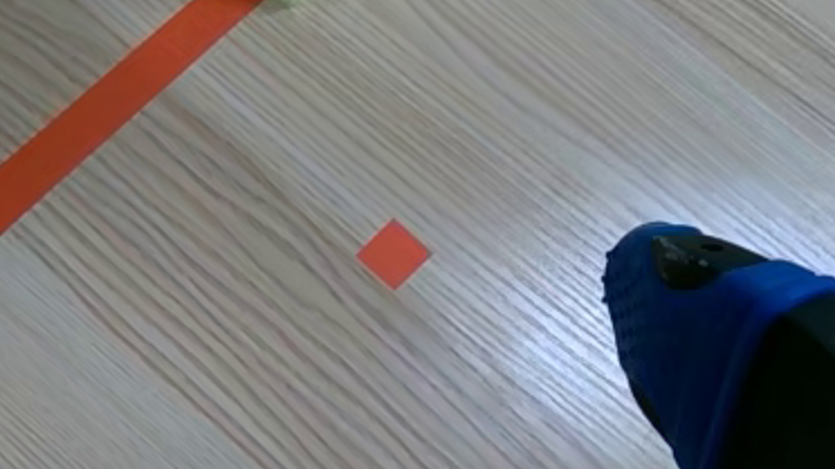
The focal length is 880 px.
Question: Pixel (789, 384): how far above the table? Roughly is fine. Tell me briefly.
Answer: It's 9 in up.

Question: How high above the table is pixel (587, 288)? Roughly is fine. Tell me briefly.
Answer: Its height is 0 in.

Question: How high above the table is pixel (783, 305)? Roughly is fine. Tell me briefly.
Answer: Its height is 9 in.

